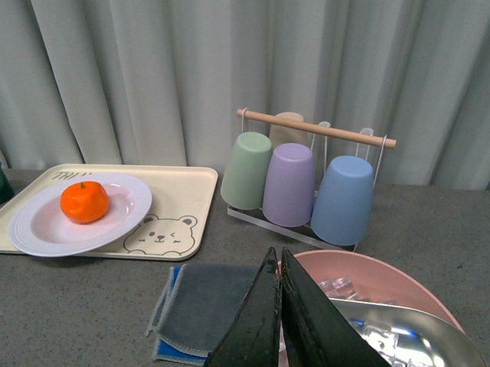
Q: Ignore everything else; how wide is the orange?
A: 0.073 m.
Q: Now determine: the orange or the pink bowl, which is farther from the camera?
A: The orange.
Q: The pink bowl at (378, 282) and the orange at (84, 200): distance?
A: 0.455 m.
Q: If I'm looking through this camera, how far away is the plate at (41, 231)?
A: 0.495 m.
